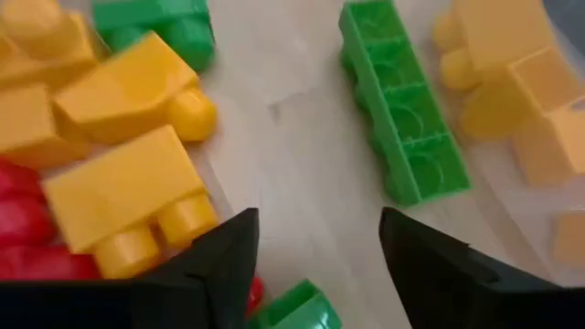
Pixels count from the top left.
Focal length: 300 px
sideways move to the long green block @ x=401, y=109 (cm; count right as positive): 5.4
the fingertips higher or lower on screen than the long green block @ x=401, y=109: lower
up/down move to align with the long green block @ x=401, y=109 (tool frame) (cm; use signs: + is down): -2.5
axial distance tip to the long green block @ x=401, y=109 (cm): 8.5
